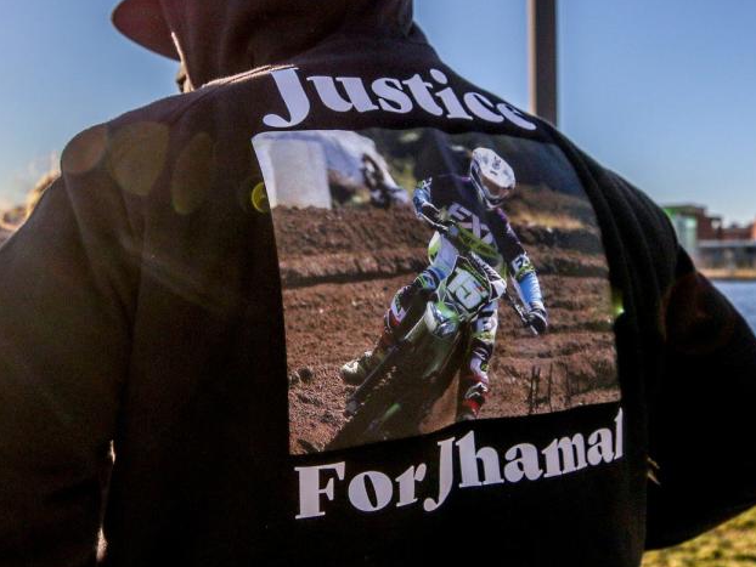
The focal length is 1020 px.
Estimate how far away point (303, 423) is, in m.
0.718
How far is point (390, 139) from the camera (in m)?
0.777
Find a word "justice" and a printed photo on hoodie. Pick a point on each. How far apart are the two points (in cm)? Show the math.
Word "justice": at (388, 100), depth ≈ 80.6 cm
Printed photo on hoodie: at (432, 282), depth ≈ 76.1 cm
Gap in the image plane ≈ 14.4 cm
Depth gap = 80.6 − 76.1 = 4.5 cm
Distance = √(gap in the image plane² + depth gap²) = √(14.4² + 4.5²) = 15.1 cm
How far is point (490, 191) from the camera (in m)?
0.807
